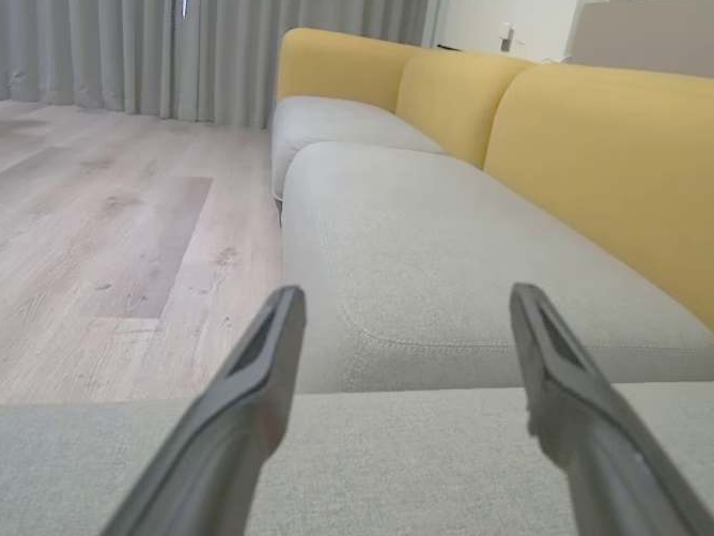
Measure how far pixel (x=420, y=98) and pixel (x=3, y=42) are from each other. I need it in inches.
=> About 100.9 inches apart.
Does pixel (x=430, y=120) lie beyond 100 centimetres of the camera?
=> yes
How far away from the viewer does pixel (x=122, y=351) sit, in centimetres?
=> Approximately 106.5 centimetres.
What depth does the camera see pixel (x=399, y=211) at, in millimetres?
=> It's 907 millimetres away.
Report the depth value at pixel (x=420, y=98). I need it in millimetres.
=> Pixel (x=420, y=98) sits about 2274 millimetres away.
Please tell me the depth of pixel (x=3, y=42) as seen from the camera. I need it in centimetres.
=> Estimated at 314.5 centimetres.
